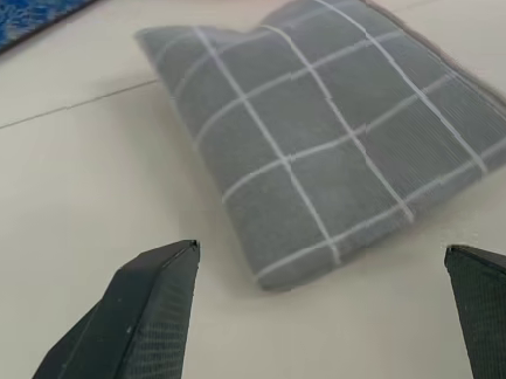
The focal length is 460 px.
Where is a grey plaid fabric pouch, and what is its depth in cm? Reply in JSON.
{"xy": [333, 126], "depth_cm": 20.4}
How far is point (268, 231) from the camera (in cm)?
18.1
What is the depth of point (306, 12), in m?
0.25
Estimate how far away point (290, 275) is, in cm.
17.3
